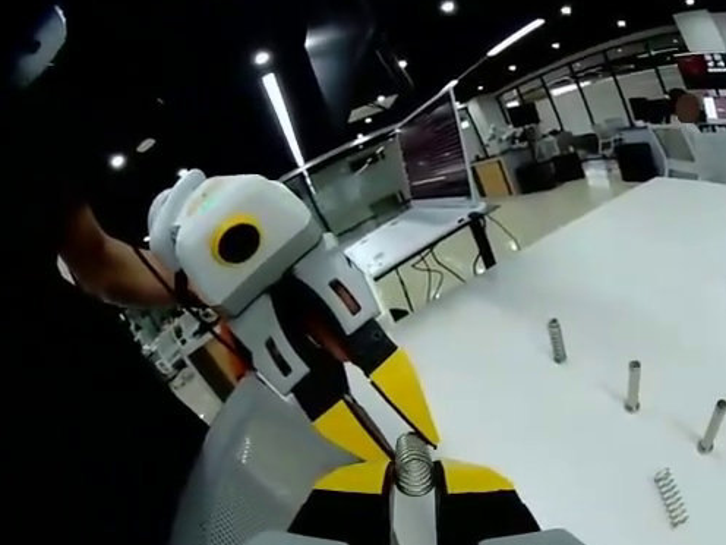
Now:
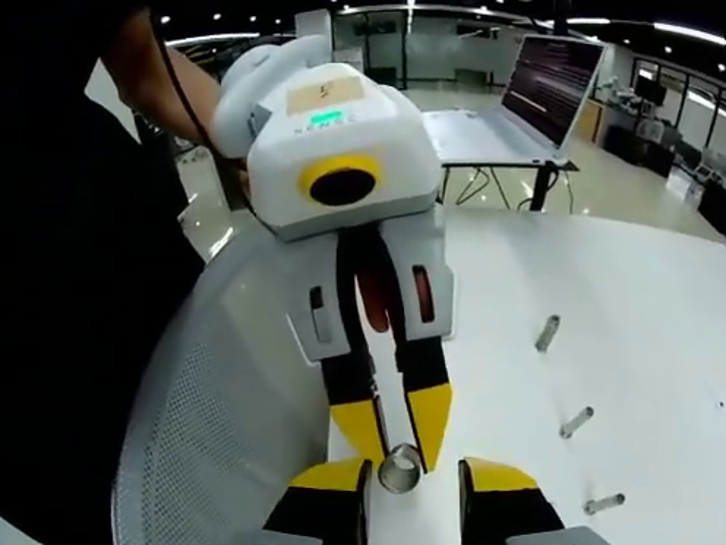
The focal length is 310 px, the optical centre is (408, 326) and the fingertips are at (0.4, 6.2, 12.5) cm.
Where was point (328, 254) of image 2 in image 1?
[267, 310]
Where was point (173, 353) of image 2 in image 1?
[199, 506]
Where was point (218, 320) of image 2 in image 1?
[235, 471]
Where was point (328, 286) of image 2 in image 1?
[276, 333]
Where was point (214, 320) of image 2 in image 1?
[231, 472]
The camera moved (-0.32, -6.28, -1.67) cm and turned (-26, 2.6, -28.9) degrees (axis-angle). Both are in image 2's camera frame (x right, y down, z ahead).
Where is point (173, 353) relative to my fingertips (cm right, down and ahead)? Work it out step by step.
In image 1: (199, 506)
Lens distortion: too large to triangulate
Estimated depth ≈ 20.4 cm
Right of the camera ≈ -19.6 cm
Down from the camera ≈ 2.3 cm
Offset = (right, down, depth) − fingertips = (-19.6, 2.3, 20.4) − (0.4, 6.2, 12.5) = (-20.0, -3.9, 7.9) cm
Would the fingertips close on that exact spot? no
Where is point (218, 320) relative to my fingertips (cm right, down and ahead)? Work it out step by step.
In image 1: (235, 471)
Lens distortion: too large to triangulate
Estimated depth ≈ 25.4 cm
Right of the camera ≈ -17.9 cm
Down from the camera ≈ -0.6 cm
Offset = (right, down, depth) − fingertips = (-17.9, -0.6, 25.4) − (0.4, 6.2, 12.5) = (-18.3, -6.8, 12.9) cm
Would the fingertips close on that exact spot? no
